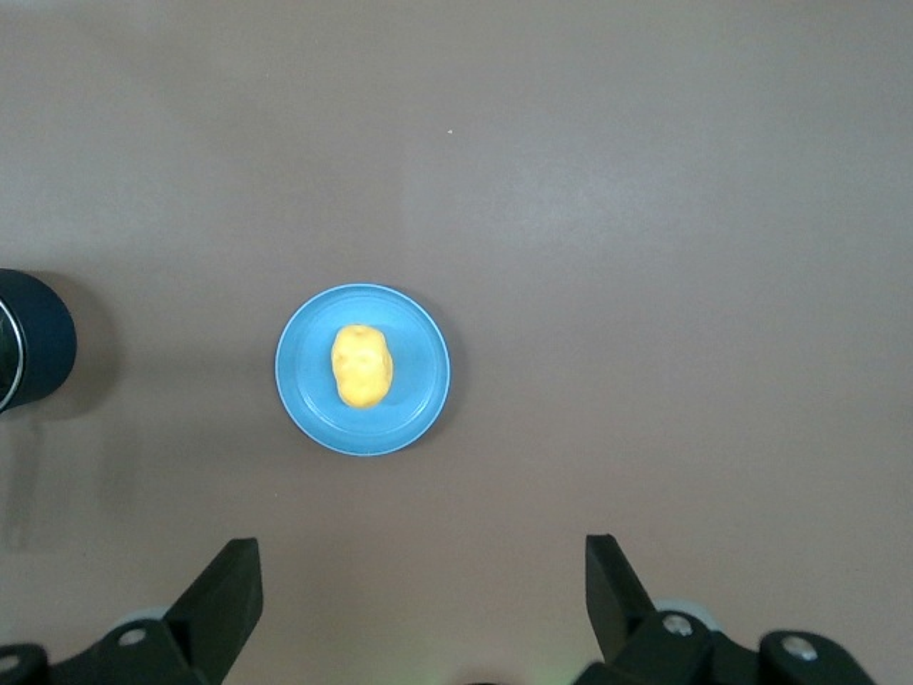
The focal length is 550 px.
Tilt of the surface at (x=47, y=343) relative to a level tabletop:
88 deg
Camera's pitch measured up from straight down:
8 deg
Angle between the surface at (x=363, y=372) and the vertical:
81 deg
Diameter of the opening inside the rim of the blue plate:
183 mm
